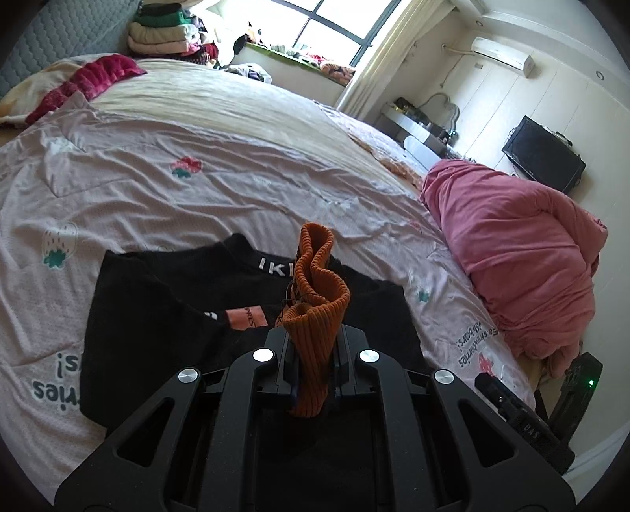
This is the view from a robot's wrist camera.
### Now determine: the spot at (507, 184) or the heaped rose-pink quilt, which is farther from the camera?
the spot at (507, 184)

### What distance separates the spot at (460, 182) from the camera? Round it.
27 inches

